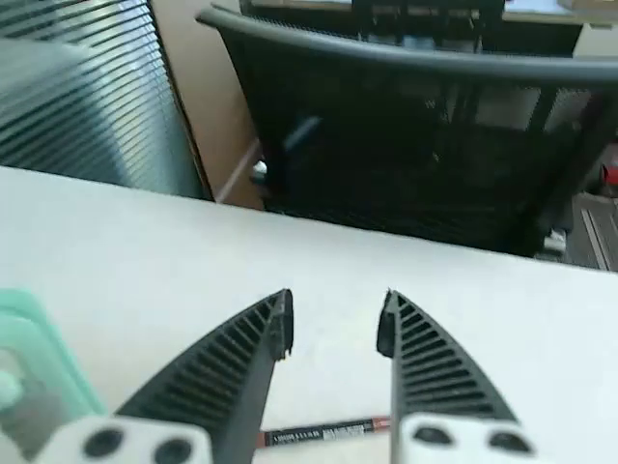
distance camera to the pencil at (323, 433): 317 mm
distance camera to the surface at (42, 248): 463 mm
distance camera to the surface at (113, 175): 1052 mm
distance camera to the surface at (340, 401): 336 mm
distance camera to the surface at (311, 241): 477 mm
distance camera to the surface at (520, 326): 391 mm
